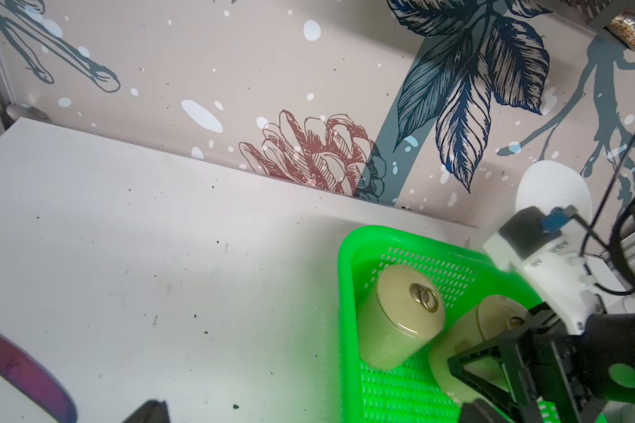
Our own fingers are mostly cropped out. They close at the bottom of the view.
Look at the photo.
- Which side would I find the green basket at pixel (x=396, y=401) on relative to my fingers, left or right?
a) left b) right
- b
- The knife, relative to the gripper: left side or right side?
a) left b) right
- a
- What distance along the pointing axis separates the jaws from the knife?
a) 8.5 cm b) 18.0 cm c) 12.3 cm d) 26.3 cm
- c
